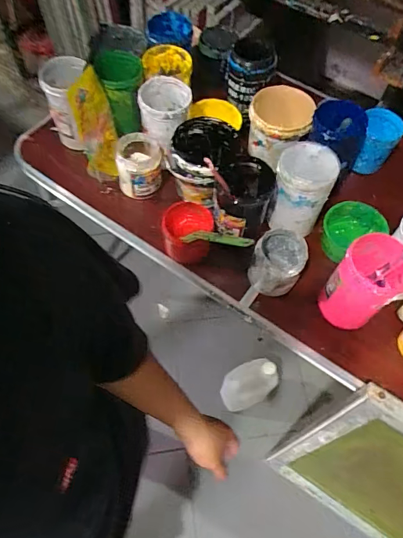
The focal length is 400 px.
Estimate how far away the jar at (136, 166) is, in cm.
78.5
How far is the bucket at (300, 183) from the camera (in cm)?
70.6
